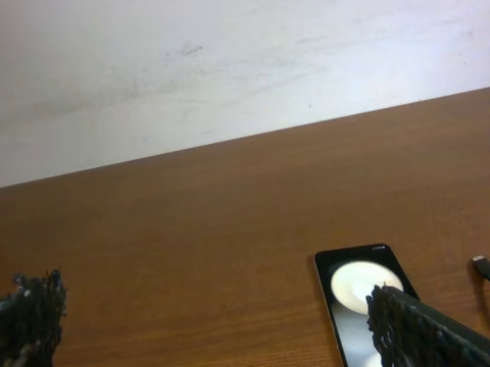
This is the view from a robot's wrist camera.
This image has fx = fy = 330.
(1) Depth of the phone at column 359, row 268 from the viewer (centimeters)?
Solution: Depth: 29.5 cm.
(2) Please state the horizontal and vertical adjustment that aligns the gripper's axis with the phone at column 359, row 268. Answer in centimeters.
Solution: Go 12.3 cm right and 12.6 cm down.
